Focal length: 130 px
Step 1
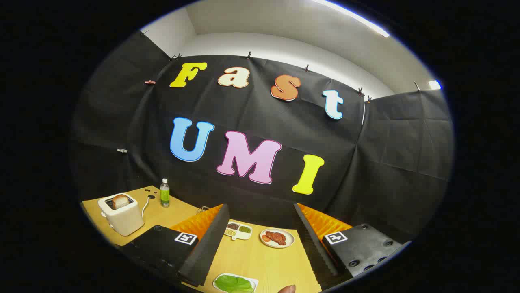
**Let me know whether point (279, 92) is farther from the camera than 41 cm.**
yes

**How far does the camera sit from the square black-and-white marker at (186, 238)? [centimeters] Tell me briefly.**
I'd estimate 5.8 cm.

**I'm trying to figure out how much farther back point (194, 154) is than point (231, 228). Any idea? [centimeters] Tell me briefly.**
I'd say 18.3 cm.

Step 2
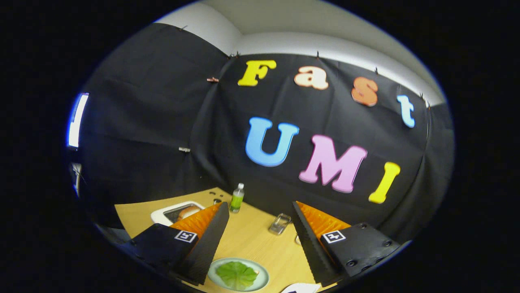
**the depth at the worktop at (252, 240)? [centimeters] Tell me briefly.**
Around 48.2 cm.

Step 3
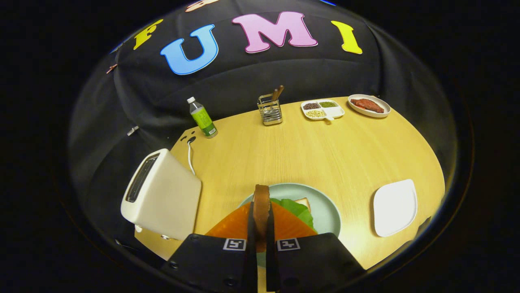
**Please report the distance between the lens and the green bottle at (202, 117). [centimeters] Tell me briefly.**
Somewhere near 49.0 cm.

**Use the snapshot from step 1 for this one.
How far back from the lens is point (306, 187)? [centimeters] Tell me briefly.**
Approximately 82.1 cm.

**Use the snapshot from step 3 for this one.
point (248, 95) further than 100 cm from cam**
no

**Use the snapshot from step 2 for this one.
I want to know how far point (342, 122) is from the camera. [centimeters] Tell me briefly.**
Looks like 66.1 cm.

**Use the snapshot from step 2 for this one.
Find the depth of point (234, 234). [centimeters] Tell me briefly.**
The depth is 48.9 cm.

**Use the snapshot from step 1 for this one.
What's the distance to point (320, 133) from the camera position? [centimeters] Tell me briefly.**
Somewhere near 82.4 cm.

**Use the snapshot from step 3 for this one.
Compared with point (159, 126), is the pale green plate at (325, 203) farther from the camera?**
no

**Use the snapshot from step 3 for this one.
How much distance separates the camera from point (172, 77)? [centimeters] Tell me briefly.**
I'd say 48.1 cm.

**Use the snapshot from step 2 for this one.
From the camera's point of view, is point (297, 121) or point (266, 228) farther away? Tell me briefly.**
That would be point (297, 121).

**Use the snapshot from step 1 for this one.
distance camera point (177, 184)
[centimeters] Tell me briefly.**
Around 78.3 cm.

